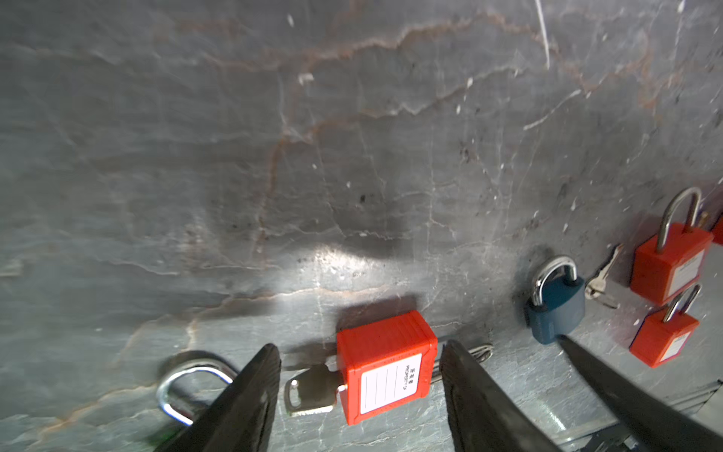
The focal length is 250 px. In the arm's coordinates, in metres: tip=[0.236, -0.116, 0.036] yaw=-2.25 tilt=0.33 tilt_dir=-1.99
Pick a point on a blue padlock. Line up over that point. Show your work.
Blue padlock: pixel (557, 309)
Going straight down, the gripper lands at: (339, 306)
Offset right in the picture ≈ 0.134 m
Offset up in the picture ≈ -0.027 m
Picture right, in the arm's axes = (cos(yaw), sin(yaw)) = (cos(-2.25), sin(-2.25)) = (-0.628, -0.778)
Picture up, in the arm's axes = (-sin(yaw), cos(yaw)) = (0.778, -0.628)
Move = offset right * picture right + offset up * picture up = 0.134 * (-0.628, -0.778) + (-0.027) * (0.778, -0.628) = (-0.105, -0.087) m
New position = tip + move = (0.236, -0.116) + (-0.105, -0.087) = (0.131, -0.203) m
Length of the move = sqrt((-0.105)^2 + (-0.087)^2) = 0.136 m
Already lined up (within 0.02 m)? 0.136 >= 0.02, so no
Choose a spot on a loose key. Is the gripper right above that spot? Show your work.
Loose key: pixel (601, 280)
Going straight down, the gripper lands at: (339, 306)
Offset right in the picture ≈ 0.195 m
Offset up in the picture ≈ -0.029 m, after correcting for the viewing angle (in raw pixels, the point is above the landing spot)
Picture right, in the arm's axes = (cos(yaw), sin(yaw)) = (cos(-2.25), sin(-2.25)) = (-0.628, -0.778)
Picture up, in the arm's axes = (-sin(yaw), cos(yaw)) = (0.778, -0.628)
Move = offset right * picture right + offset up * picture up = 0.195 * (-0.628, -0.778) + (-0.029) * (0.778, -0.628) = (-0.145, -0.133) m
New position = tip + move = (0.236, -0.116) + (-0.145, -0.133) = (0.091, -0.249) m
Length of the move = sqrt((-0.145)^2 + (-0.133)^2) = 0.197 m
Lined up (within 0.02 m)? 0.197 >= 0.02, so no
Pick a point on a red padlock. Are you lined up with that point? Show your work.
Red padlock: pixel (385, 368)
Going straight down, the gripper lands at: (339, 306)
Offset right in the picture ≈ 0.016 m
Offset up in the picture ≈ -0.020 m
Picture right, in the arm's axes = (cos(yaw), sin(yaw)) = (cos(-2.25), sin(-2.25)) = (-0.628, -0.778)
Picture up, in the arm's axes = (-sin(yaw), cos(yaw)) = (0.778, -0.628)
Move = offset right * picture right + offset up * picture up = 0.016 * (-0.628, -0.778) + (-0.020) * (0.778, -0.628) = (-0.026, 0.000) m
New position = tip + move = (0.236, -0.116) + (-0.026, 0.000) = (0.210, -0.116) m
Length of the move = sqrt((-0.026)^2 + 0.000^2) = 0.026 m
Lined up (within 0.02 m)? 0.026 >= 0.02, so no
